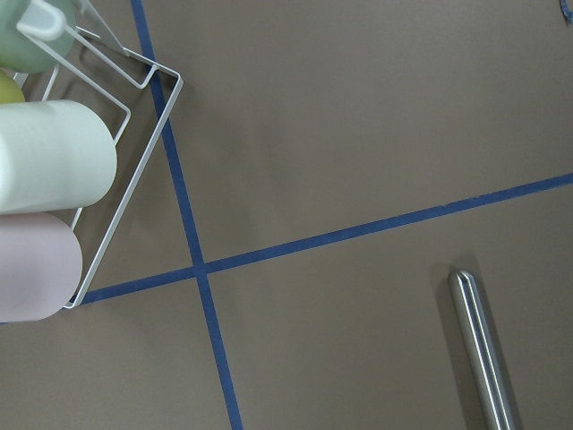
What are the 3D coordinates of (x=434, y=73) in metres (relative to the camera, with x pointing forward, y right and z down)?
(0.392, 0.139, -0.136)

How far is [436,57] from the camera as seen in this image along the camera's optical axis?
1.288ft

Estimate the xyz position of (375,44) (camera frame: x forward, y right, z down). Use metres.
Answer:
(0.390, 0.083, -0.162)

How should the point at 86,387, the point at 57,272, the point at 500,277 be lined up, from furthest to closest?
1. the point at 500,277
2. the point at 86,387
3. the point at 57,272

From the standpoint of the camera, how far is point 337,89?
15.20 inches

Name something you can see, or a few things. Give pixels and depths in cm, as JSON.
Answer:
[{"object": "cup rack", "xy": [131, 190], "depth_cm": 37.0}]

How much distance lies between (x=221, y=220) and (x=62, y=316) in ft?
0.531

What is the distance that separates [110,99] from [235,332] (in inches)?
9.30

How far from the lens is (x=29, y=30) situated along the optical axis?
219 millimetres

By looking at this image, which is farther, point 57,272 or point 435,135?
point 435,135

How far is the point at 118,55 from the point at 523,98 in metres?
0.379

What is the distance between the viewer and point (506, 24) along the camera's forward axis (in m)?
0.398

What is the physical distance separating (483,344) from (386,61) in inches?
10.78

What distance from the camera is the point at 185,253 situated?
37.3cm

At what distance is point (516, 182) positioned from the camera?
1.290 feet

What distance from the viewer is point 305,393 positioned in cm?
37.5

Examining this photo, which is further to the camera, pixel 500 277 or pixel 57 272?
pixel 500 277

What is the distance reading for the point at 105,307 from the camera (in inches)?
14.45
